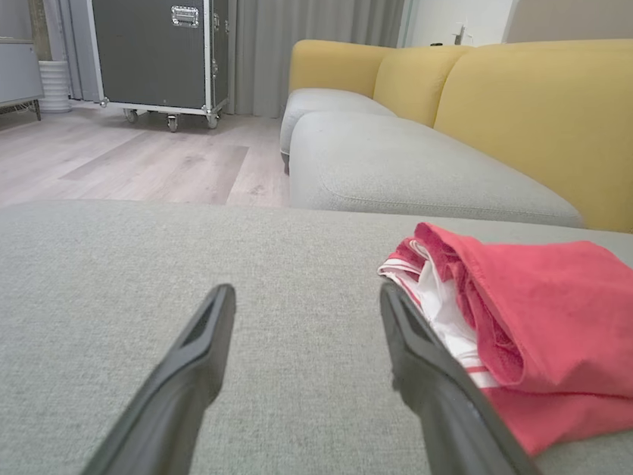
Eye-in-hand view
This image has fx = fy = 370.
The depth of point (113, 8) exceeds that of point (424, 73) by forty-one centimetres.
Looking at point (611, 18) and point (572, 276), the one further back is point (611, 18).
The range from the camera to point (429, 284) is twenty-nine centimetres.
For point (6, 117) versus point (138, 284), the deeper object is point (6, 117).
